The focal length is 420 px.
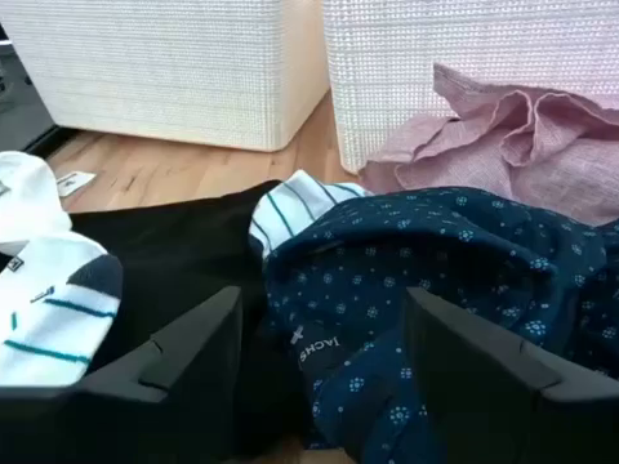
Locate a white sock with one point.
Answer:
(31, 290)

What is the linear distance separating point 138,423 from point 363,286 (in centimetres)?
15.1

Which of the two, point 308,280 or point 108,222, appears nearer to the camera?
point 308,280

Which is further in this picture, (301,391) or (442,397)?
(301,391)

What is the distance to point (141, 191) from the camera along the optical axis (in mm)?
429

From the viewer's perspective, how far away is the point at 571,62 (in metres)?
0.309

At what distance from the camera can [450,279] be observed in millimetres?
185

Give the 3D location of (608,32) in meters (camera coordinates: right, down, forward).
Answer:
(0.202, -0.135, 0.293)

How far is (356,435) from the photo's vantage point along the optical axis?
0.134 metres

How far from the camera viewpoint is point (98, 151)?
1.701 feet

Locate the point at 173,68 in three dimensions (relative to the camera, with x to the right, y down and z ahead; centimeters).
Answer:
(-14.3, -17.1, 43.0)

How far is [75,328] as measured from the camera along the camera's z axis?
0.164 meters

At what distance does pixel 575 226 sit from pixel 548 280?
0.060m

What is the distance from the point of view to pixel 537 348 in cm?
7.4

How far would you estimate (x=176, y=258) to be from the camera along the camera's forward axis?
310mm

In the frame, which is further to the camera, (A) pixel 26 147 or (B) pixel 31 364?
(A) pixel 26 147

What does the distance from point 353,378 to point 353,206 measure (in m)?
0.099

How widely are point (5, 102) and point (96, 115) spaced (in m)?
3.887
